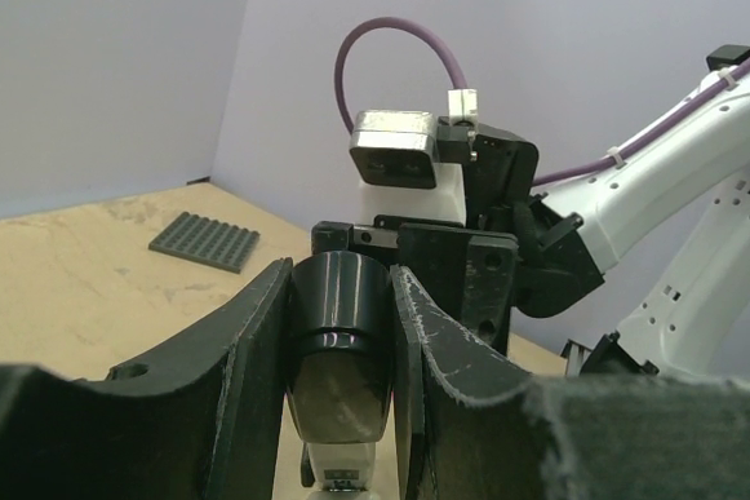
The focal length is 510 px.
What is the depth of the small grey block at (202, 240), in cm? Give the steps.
True size ~ 12.5 cm
Edge pixels: (165, 230), (249, 253)
Size in the image = sqrt((249 - 165)**2 + (253 - 230)**2) = 87 px
Depth = focal length * true size / size in the image = 510 * 12.5 / 87 = 73.3 cm
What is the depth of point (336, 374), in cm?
12.2
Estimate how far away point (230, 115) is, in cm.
97.3
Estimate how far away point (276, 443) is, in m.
0.128
